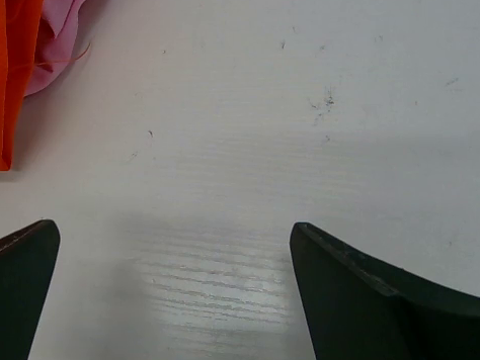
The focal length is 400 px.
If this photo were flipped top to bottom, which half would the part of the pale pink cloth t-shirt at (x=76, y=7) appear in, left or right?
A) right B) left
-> B) left
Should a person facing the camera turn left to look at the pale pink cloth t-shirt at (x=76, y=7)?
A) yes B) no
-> B) no
